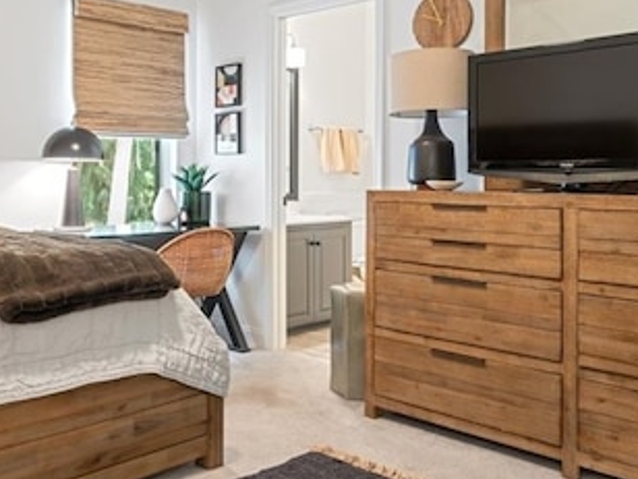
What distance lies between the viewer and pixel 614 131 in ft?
9.06

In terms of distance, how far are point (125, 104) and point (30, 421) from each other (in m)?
2.51

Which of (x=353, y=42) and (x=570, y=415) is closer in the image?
(x=570, y=415)

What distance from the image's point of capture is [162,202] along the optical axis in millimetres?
4191

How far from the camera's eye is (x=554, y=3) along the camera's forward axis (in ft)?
10.1

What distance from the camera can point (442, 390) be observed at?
3.02 metres

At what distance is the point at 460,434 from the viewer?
3.09m

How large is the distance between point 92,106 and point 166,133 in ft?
1.88

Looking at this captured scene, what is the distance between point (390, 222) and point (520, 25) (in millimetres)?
1030

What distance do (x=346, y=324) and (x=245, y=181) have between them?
4.38ft

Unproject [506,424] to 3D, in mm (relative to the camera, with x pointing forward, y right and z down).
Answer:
(2862, 675, 675)

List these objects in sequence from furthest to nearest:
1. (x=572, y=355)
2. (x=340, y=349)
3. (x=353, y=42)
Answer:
1. (x=353, y=42)
2. (x=340, y=349)
3. (x=572, y=355)

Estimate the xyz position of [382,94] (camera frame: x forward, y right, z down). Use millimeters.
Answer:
(3684, 314, -750)

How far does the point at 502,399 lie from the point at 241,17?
2693 millimetres

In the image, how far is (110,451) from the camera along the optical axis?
7.37 ft

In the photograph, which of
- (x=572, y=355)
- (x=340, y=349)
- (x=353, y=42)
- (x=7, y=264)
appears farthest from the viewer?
(x=353, y=42)

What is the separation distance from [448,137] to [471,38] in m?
0.47

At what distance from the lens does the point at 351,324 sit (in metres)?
3.45

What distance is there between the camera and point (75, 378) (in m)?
2.10

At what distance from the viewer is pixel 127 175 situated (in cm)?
436

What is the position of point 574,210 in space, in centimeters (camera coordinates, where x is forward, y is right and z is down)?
(264, 87, -11)

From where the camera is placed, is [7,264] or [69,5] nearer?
[7,264]

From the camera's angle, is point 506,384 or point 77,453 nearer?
point 77,453
